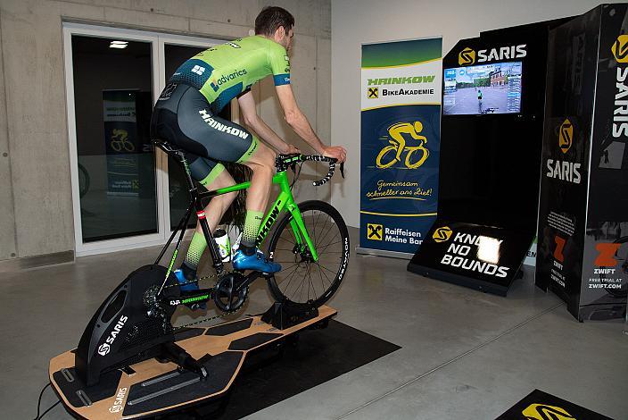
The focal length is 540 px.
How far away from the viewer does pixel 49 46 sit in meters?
5.02

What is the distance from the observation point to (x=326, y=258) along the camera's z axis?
16.5ft

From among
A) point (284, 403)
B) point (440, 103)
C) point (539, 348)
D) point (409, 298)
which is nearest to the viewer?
point (284, 403)

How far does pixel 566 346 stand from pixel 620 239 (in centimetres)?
86

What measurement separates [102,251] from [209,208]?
3117 millimetres

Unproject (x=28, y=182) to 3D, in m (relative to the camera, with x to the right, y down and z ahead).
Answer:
(-2.67, -0.25, 5.06)

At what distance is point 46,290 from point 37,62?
6.94ft

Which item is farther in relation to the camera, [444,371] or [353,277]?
[353,277]

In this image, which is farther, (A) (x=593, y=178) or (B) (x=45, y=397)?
(A) (x=593, y=178)

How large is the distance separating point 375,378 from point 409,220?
2.57m

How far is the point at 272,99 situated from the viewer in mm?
6797

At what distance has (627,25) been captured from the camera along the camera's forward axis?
11.2 ft

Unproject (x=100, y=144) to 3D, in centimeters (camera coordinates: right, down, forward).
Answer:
(-226, -69, 574)

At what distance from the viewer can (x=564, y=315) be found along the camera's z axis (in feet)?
12.6

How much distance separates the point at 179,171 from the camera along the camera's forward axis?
249 inches

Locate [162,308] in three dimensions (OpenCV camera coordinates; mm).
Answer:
(-763, 497, 2734)

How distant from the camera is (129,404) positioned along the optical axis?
2.36 meters

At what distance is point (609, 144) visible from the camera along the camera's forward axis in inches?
140

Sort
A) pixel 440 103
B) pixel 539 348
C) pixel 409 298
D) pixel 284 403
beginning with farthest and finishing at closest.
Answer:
1. pixel 440 103
2. pixel 409 298
3. pixel 539 348
4. pixel 284 403

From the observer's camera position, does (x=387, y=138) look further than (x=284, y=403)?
Yes

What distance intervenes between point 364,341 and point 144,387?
140 centimetres

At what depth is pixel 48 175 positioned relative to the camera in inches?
203

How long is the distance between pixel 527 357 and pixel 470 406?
0.72 metres
